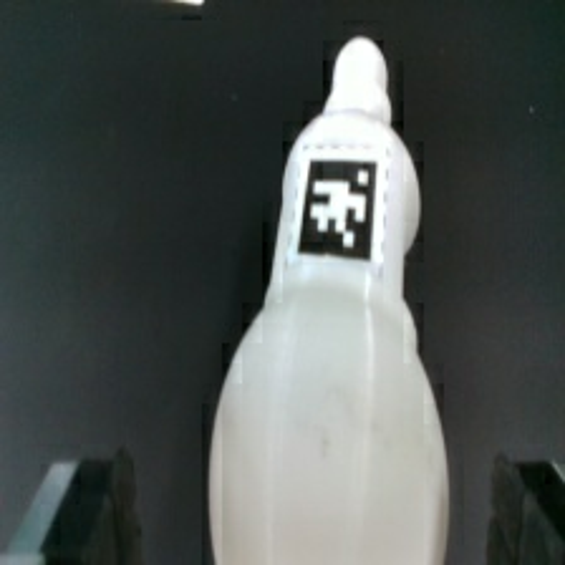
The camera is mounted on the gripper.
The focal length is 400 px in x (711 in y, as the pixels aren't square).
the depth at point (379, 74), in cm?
14.0 centimeters.

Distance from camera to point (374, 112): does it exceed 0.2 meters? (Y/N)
N.

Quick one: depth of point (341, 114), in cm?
12.0 centimeters.

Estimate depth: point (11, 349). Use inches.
5.8 inches.

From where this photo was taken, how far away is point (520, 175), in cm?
16.0 centimeters.

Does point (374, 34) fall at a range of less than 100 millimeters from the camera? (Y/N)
N.

